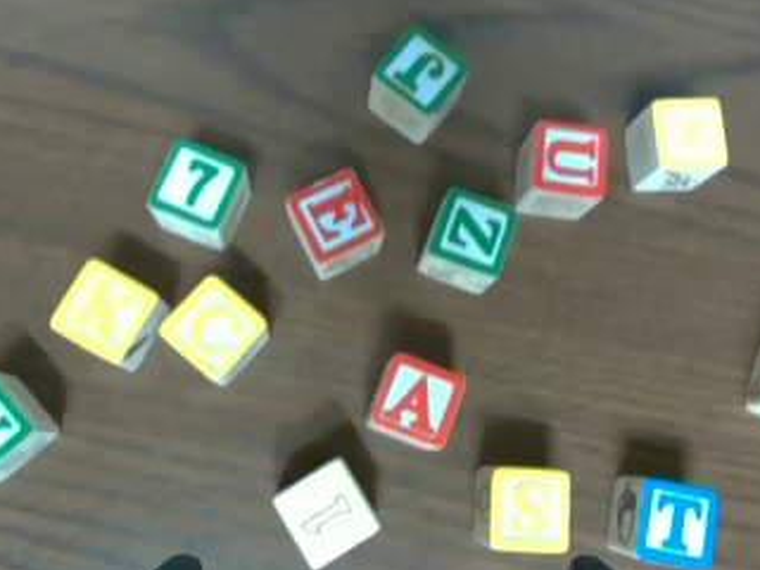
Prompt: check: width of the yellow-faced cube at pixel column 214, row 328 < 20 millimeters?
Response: no

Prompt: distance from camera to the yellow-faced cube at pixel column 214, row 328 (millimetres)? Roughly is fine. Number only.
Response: 289

